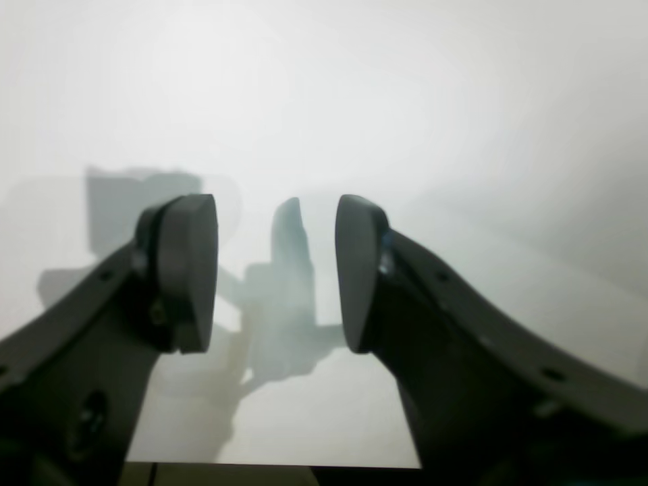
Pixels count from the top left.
Q: How far does the point at x=63, y=235 sit from the point at x=235, y=329? [centimetres] No need to be exact. Leave out the unit.
A: 7
Q: Tell me the distance between the point at x=283, y=200 and the point at x=49, y=149. [centimetres] No need to be exact. Leave out the unit.
A: 8
Q: From this vantage point, how far off is the point at x=283, y=200? [centimetres] No need to be exact. Leave out the unit.
A: 14
Q: Camera-to-point at x=49, y=149 range? [centimetres] No need to be exact. Leave out the unit.
A: 10
Q: So how far is the point at x=533, y=138 from the point at x=107, y=335? [centimetres] No need to be exact. Leave out the unit.
A: 18
Q: Estimate the camera's range to the point at x=533, y=138. [centimetres] No need to be exact. Leave out the unit.
A: 17
Q: Verify: the point at x=107, y=335 has smaller depth from the camera than the point at x=587, y=310.
A: Yes.
Q: how much behind the point at x=63, y=235 is the point at x=235, y=329
[centimetres] No need to be exact. Leave out the unit.
A: 4
